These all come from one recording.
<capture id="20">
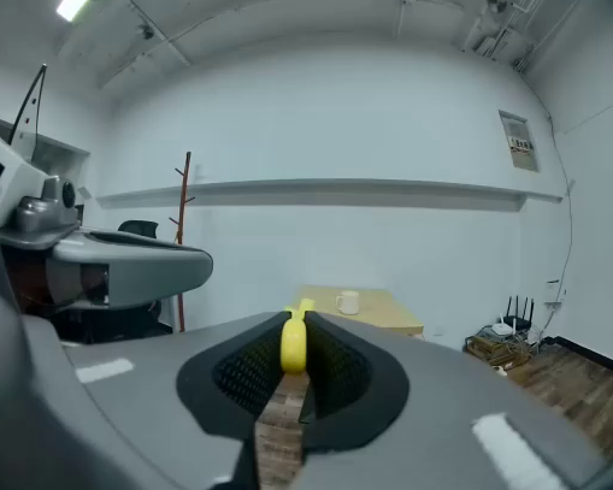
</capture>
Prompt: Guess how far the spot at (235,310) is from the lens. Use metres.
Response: 1.42

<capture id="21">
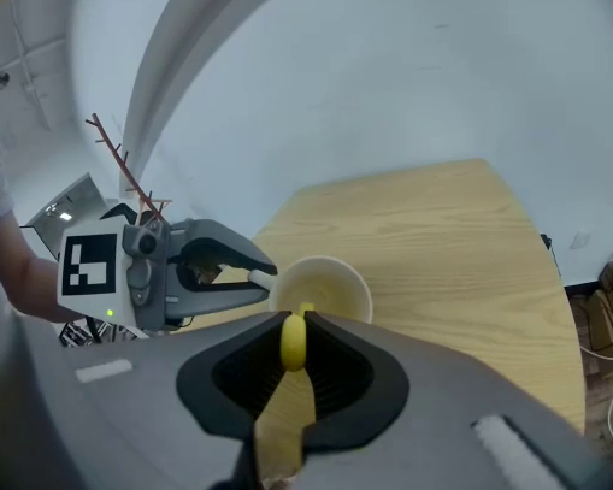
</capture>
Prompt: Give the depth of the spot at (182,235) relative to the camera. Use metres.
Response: 0.15

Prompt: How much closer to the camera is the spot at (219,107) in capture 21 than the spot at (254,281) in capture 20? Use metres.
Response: 0.86

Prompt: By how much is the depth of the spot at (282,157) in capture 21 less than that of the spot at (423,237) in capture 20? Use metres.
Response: 0.59

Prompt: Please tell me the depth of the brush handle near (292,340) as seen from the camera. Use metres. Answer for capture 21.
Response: 0.09

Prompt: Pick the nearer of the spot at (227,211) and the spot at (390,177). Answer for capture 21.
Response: spot at (390,177)

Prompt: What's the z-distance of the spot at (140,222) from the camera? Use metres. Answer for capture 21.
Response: 0.85

